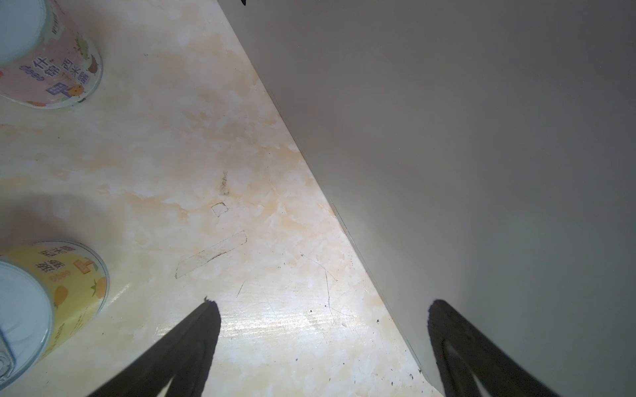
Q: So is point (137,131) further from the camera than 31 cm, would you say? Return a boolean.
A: False
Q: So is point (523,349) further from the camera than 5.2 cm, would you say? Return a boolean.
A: True
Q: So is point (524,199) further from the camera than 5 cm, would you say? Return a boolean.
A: True
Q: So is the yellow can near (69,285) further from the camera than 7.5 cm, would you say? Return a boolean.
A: True
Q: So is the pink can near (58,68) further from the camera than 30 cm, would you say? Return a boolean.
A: False
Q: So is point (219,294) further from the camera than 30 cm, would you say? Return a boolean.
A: False
